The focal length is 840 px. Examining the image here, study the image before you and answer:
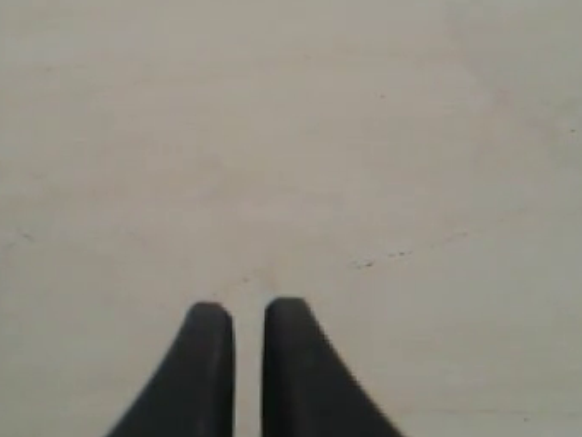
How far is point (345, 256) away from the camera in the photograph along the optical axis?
358 millimetres

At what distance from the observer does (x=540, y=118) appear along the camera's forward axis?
41.4 centimetres

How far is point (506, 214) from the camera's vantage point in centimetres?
37.0

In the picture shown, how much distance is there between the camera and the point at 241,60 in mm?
475

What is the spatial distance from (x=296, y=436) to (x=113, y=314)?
10.74 inches

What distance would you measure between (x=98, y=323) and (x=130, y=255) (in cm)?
3.8

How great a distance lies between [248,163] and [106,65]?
0.131 meters

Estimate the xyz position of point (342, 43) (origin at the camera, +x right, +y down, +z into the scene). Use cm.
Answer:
(3.0, -10.1, 47.9)

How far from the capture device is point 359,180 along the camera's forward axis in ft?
1.288

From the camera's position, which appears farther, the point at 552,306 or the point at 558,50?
the point at 558,50

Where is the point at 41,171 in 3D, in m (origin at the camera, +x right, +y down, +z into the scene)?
(-0.125, -0.023, 0.418)

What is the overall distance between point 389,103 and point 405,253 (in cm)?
10.6

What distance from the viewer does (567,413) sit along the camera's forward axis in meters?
0.300

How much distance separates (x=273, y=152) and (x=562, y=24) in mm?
187

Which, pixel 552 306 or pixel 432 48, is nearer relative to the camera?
pixel 552 306

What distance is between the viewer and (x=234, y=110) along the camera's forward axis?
1.444 ft

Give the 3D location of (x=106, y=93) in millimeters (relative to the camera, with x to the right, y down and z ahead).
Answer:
(-103, -70, 463)

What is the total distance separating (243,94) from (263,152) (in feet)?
0.172

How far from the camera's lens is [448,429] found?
0.979 feet

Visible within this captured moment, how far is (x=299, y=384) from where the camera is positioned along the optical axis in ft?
0.309
